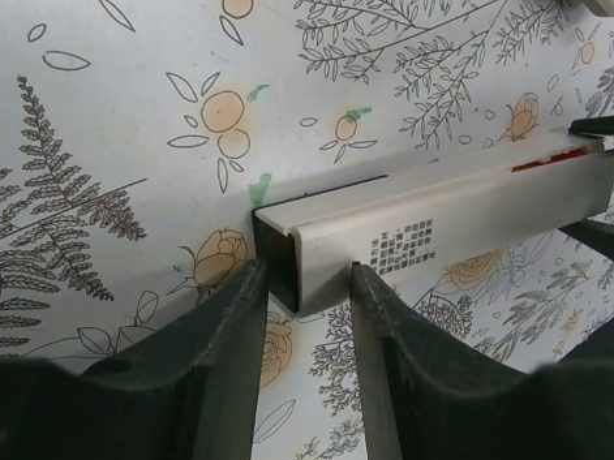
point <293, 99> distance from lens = 0.152 m
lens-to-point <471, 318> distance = 0.232 m
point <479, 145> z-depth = 0.200 m
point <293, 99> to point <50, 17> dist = 0.067 m
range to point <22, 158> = 0.120 m
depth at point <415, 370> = 0.072 m
